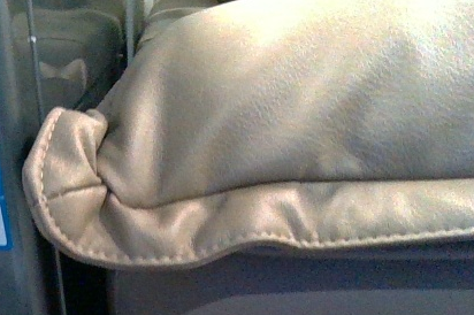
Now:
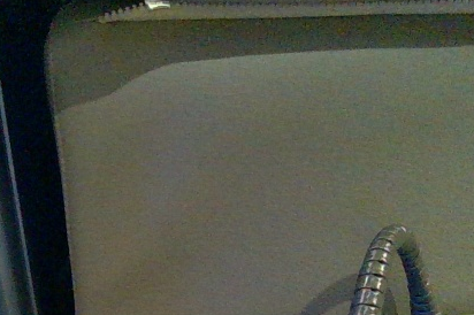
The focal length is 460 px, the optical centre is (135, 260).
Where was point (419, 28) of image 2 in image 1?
[473, 269]
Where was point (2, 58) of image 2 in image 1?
[68, 281]
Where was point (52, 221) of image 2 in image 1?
out of view
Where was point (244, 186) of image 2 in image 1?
out of view
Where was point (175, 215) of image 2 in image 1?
out of view
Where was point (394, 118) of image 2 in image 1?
out of view
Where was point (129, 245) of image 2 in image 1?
out of view
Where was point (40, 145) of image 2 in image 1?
out of view
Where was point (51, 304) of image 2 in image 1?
out of view
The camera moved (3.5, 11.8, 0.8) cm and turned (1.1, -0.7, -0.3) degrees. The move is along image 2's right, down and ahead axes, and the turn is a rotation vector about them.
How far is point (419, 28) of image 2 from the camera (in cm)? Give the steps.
Same point in image 1: (473, 269)
Lens distortion: too large to triangulate
Estimated depth ≈ 21.2 cm
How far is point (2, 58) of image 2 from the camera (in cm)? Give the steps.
Same point in image 1: (68, 281)
Lens distortion: small
Without the rotation = (68, 281) rotated by (-1.1, 0.7, 0.3) degrees = (74, 289)
Shift in y = 289 - 58 = 231 px
Pixels from centre = 289 - 260 = 29 px
Depth = (focal length * move down - pixels from centre * move ahead) / shift = (460 * 11.8 - 29 * 0.8) / 231 = (5428 - 23.2) / 231 = 5404.8 / 231 = 23.4 cm
